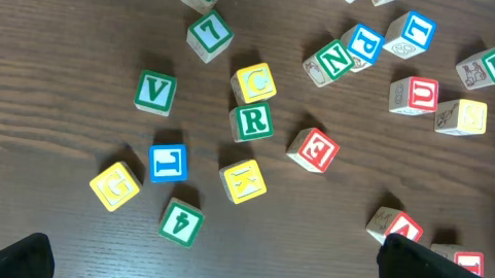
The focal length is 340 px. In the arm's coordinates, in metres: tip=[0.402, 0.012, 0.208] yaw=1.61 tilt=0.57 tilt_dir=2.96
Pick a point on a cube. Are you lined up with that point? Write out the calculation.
Cube: pixel (114, 184)
Going straight down, the gripper lands at: (179, 198)
Offset right in the picture ≈ -0.053 m
Offset up in the picture ≈ 0.011 m
Picture right, in the arm's axes = (cos(yaw), sin(yaw)) = (cos(1.61), sin(1.61)) = (-0.039, 0.999)
Picture up, in the arm's axes = (-sin(yaw), cos(yaw)) = (-0.999, -0.039)
Move = offset right × picture right + offset up × picture up = -0.053 × (-0.039, 0.999) + 0.011 × (-0.999, -0.039) = (-0.009, -0.053) m
Goal = tip + move = (0.402, 0.012) + (-0.009, -0.053) = (0.393, -0.041) m
Distance to move = √((-0.009)² + (-0.053)²) = 0.054 m
Lined up (within 0.02 m)? 0.054 ≥ 0.02, so no
